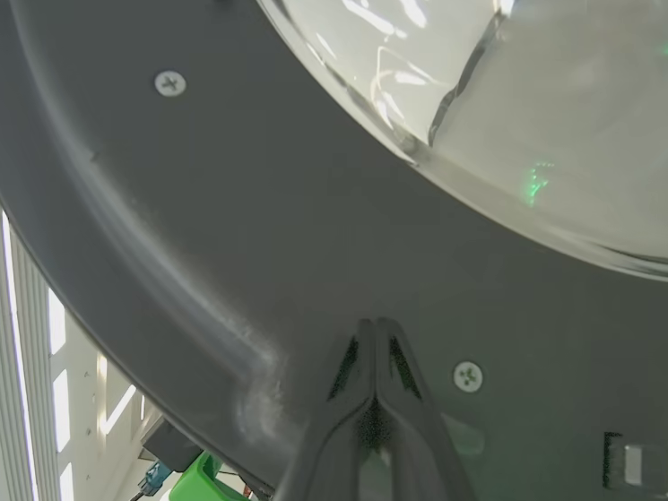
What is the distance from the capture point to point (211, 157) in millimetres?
120

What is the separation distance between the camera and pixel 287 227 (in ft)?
0.38

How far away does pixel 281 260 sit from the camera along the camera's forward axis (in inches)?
4.47

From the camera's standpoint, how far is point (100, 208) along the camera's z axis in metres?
0.12

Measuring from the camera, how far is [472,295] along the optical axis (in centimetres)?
11.5

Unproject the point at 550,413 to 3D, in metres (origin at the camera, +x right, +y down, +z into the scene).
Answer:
(0.056, 0.042, 0.107)

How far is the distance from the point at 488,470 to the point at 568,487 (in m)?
0.02

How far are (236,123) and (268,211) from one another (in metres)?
0.03

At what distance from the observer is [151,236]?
4.48 inches

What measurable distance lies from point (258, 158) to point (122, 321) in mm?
54

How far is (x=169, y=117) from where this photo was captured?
122 mm

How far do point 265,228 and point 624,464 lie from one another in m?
0.11

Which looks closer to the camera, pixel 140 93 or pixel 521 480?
pixel 521 480

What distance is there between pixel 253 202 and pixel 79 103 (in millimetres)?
53

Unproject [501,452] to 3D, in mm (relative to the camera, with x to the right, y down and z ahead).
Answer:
(42, 51, 103)

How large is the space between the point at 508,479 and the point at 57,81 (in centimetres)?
15.8

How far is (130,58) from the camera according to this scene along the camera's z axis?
12.9 cm

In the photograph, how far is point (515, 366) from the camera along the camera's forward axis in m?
0.11

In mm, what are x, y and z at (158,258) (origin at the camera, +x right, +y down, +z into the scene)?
(-44, 2, 113)
